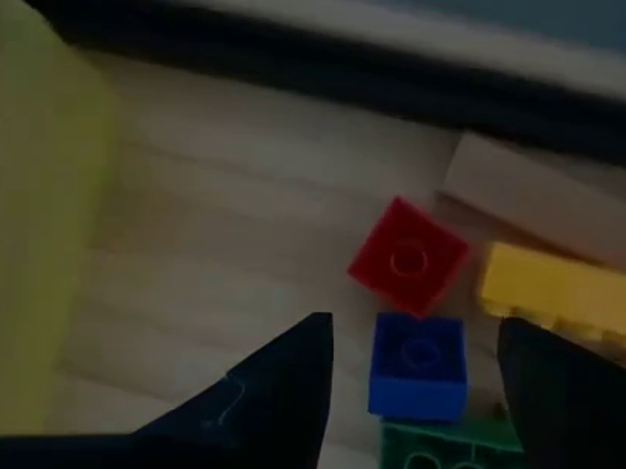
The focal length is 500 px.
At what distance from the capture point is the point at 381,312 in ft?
0.615

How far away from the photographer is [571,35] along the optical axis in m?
0.178

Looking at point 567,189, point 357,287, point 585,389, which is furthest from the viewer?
point 357,287

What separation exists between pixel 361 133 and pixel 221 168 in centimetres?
5.7

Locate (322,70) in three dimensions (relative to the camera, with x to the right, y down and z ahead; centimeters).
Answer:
(0.4, -5.9, 18.2)

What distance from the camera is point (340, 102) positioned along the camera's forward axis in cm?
19.2

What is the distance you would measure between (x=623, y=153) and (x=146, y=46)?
0.177 metres

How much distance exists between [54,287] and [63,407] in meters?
0.049

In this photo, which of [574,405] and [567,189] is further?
[567,189]

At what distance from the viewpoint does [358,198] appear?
192mm

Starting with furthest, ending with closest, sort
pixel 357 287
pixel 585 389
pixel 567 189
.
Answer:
pixel 357 287
pixel 567 189
pixel 585 389

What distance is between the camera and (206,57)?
189 mm

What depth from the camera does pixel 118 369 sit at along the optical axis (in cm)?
20.9

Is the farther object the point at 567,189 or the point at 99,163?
the point at 99,163

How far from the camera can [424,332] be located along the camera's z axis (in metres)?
0.175

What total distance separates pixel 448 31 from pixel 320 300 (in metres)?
0.114

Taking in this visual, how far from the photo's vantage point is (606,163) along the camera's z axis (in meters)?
0.172

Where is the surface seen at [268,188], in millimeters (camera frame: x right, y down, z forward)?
(-17, -18, 198)

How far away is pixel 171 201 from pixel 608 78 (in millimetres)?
174

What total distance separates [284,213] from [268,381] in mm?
128

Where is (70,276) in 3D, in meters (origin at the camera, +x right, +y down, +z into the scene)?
(-0.096, 0.017, 0.209)

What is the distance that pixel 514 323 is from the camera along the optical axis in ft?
0.313

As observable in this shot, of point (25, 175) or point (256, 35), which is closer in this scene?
point (256, 35)
